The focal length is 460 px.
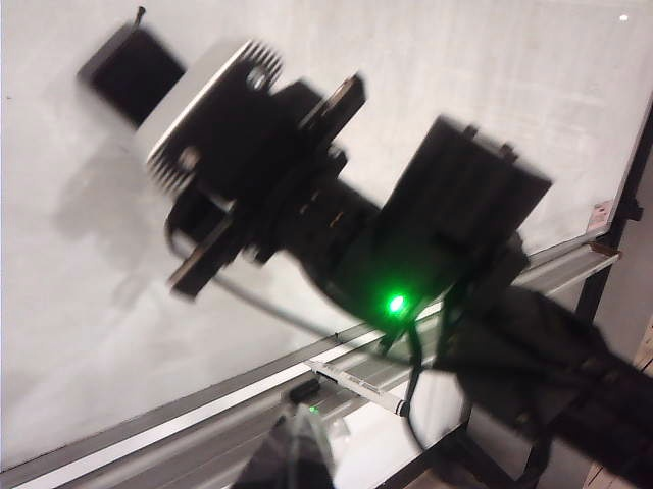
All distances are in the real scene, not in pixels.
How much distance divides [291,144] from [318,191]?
30 millimetres

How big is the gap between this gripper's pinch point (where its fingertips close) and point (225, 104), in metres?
0.14

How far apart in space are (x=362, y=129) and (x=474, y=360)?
0.878ft

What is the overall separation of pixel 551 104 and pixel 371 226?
53.0cm

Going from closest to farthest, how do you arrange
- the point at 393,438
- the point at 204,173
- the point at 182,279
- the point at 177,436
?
the point at 204,173 < the point at 182,279 < the point at 177,436 < the point at 393,438

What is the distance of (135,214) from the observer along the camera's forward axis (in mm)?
335

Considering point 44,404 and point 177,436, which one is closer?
point 44,404

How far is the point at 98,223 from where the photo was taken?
32.2cm

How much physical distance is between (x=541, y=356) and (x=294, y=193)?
0.491 ft

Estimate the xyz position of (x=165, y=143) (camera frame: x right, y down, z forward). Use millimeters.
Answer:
(-68, -41, 187)

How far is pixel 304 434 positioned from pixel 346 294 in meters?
0.16

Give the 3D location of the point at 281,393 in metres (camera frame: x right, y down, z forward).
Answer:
(-0.057, 0.156, 0.489)

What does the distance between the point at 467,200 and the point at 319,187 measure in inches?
3.22

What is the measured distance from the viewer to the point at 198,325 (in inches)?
16.09

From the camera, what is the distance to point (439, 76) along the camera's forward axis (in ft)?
1.58

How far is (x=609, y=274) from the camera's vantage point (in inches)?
38.75

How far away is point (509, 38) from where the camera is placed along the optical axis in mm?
534

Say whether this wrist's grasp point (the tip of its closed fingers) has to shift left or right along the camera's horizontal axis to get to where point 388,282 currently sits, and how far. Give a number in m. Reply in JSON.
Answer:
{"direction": "right", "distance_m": 0.037}

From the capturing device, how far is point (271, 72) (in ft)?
0.67

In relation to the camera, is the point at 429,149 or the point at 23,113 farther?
the point at 23,113

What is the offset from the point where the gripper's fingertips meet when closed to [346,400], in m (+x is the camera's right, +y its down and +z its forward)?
(0.021, 0.125, 0.392)

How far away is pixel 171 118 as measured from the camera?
18.8 cm

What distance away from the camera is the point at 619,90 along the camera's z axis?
777 mm

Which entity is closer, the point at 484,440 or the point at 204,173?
the point at 204,173

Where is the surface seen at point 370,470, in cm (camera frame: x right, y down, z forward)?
(10.5, 66.3, 137.3)

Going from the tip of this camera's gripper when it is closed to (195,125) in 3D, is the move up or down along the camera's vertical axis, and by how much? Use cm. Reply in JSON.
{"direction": "up", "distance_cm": 8.7}

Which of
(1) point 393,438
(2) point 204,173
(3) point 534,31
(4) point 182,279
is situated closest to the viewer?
(2) point 204,173
